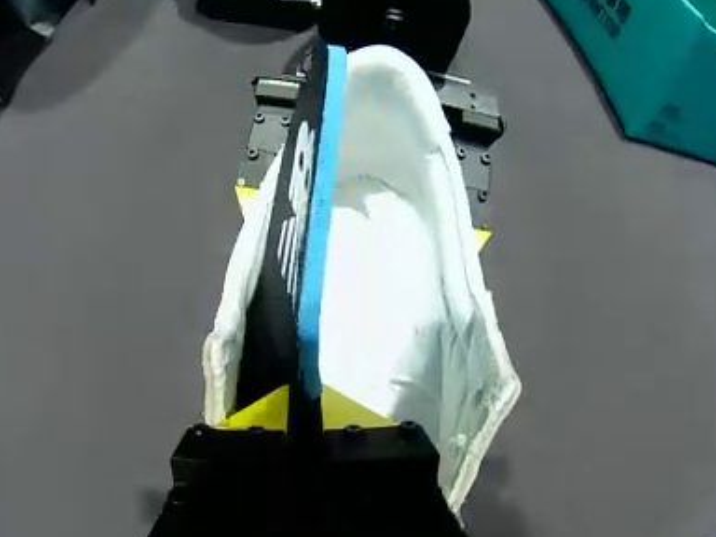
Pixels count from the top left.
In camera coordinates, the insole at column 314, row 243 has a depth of 98 mm.
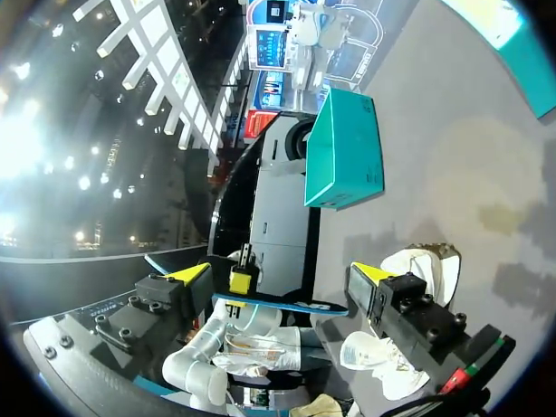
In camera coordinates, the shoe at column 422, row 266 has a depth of 189 mm.
